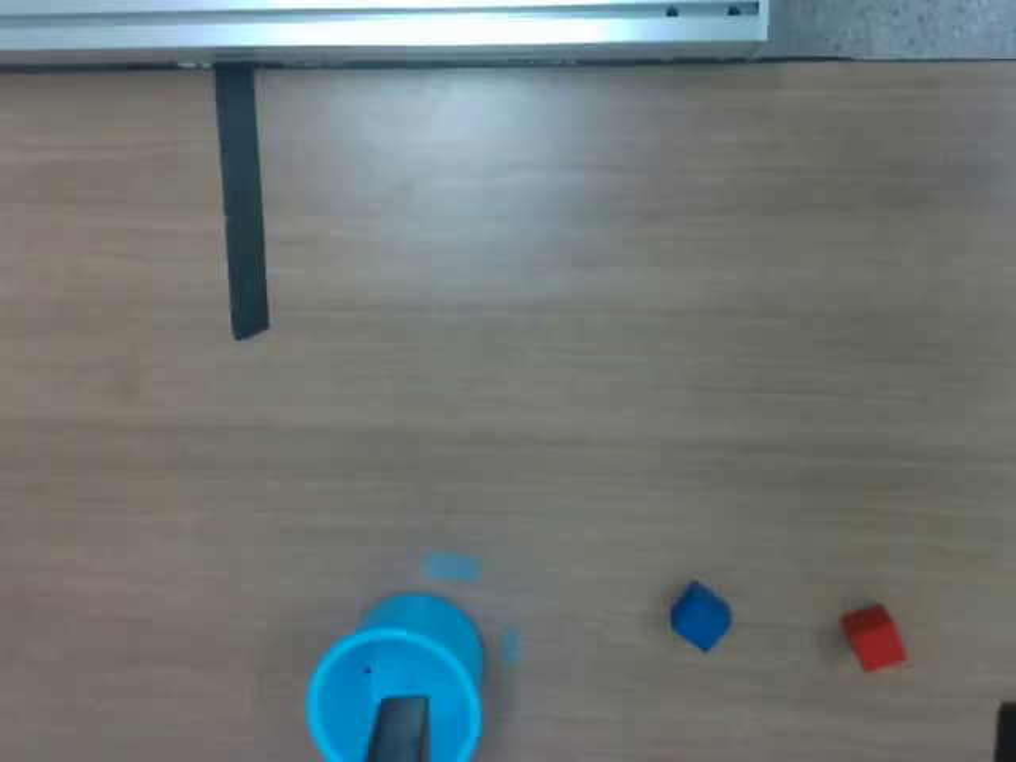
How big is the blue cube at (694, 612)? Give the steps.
Physical size: about 3.3 cm
Edges: (678, 599), (723, 636)
Apparent size = sqrt((723 - 678)^2 + (636 - 599)^2) = 58 px
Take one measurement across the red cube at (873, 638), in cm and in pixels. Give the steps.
Physical size: about 2.7 cm
Edges: (851, 647), (897, 630)
Apparent size = sqrt((897 - 851)^2 + (647 - 630)^2) = 49 px
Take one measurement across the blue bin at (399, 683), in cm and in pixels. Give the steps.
Physical size: about 9.6 cm
Edges: (311, 677), (481, 677)
Apparent size = 481 - 311 = 170 px
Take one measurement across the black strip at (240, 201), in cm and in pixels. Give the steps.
Physical size: about 2.4 cm
Edges: (222, 202), (262, 200)
Apparent size = sqrt((262 - 222)^2 + (202 - 200)^2) = 40 px
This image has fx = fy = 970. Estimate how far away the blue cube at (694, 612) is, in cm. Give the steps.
Depth = focal length * physical size / apparent size = 970 * 3.3 / 58 = 55.2 cm
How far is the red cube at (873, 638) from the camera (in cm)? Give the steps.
Depth = focal length * physical size / apparent size = 970 * 2.7 / 49 = 53.4 cm
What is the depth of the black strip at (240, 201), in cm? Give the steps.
Depth = focal length * physical size / apparent size = 970 * 2.4 / 40 = 58.2 cm
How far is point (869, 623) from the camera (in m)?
0.570
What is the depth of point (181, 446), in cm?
61.1
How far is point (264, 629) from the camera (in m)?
0.629
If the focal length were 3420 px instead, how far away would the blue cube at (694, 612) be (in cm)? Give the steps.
Depth = focal length * physical size / apparent size = 3420 * 3.3 / 58 = 194.6 cm
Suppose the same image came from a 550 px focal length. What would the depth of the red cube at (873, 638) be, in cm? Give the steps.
Depth = focal length * physical size / apparent size = 550 * 2.7 / 49 = 30.3 cm
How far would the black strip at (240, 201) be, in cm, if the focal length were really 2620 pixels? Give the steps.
Depth = focal length * physical size / apparent size = 2620 * 2.4 / 40 = 157.2 cm
